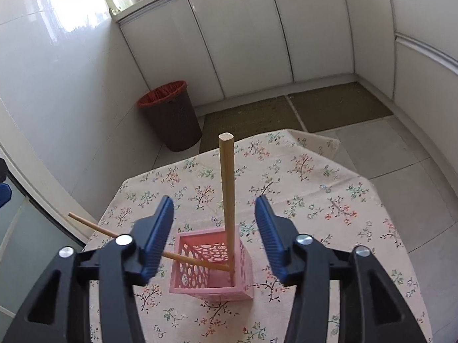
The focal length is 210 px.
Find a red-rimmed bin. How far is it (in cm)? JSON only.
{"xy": [167, 108], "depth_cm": 87.8}
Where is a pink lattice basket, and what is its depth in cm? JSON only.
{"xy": [199, 282], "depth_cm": 22.5}
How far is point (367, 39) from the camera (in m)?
0.671
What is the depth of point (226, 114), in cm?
116.0
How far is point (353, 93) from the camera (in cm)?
91.3
